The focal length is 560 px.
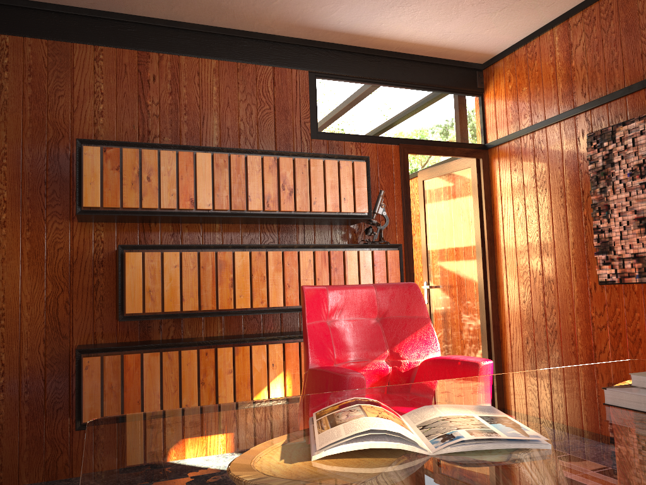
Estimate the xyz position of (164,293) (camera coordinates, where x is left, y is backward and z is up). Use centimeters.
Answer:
(82, -290, -26)

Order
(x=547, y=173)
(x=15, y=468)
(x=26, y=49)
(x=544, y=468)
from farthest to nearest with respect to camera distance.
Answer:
(x=547, y=173) > (x=26, y=49) > (x=15, y=468) > (x=544, y=468)

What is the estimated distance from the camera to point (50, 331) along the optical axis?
2974 millimetres

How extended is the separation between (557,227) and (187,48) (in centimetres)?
254

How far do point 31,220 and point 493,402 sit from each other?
2598 mm

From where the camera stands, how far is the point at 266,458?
99 centimetres

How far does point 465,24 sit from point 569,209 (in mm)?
1328

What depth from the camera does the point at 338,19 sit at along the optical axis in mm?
3422

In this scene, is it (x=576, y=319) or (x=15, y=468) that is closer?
(x=15, y=468)

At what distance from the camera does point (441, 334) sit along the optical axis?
4474 millimetres

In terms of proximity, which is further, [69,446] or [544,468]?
[69,446]

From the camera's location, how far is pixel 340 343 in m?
2.40

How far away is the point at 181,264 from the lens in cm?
297

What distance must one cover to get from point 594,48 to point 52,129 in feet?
10.2

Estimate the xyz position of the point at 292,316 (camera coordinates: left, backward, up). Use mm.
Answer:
(190, -3475, -457)

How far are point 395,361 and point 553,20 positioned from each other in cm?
249

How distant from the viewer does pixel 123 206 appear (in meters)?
2.87

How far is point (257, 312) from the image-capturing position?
10.2ft

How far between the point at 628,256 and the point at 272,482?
107 inches

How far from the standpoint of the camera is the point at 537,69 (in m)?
3.68

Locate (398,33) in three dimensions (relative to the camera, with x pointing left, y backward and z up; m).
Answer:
(-0.49, -3.64, 1.36)

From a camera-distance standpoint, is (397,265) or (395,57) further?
(395,57)

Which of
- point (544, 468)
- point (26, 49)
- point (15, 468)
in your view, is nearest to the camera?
point (544, 468)
